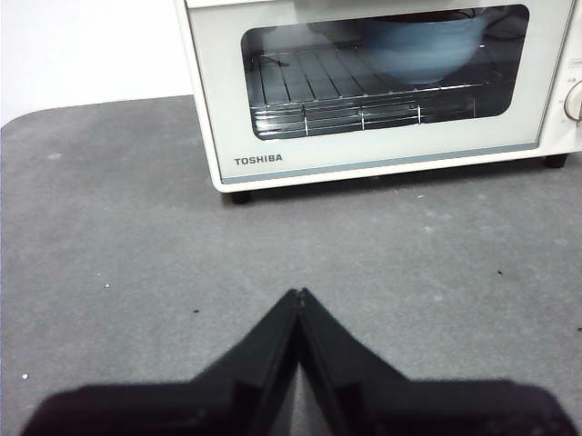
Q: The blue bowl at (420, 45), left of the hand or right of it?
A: right
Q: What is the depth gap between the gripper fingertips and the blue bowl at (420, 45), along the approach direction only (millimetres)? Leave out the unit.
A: 241
